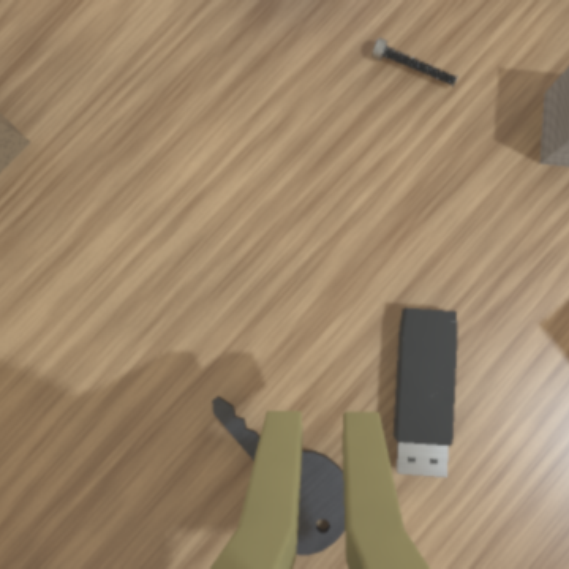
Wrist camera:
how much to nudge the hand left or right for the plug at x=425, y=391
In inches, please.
right: 1.1 inches
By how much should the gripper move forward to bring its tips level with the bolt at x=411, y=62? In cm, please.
9.0 centimeters
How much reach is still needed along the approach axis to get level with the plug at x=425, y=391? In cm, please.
3.1 centimeters
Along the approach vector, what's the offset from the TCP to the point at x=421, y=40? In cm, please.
10.0 centimeters
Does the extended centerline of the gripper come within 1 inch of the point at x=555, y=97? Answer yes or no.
no
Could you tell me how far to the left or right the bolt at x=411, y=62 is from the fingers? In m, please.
right: 0.027 meters
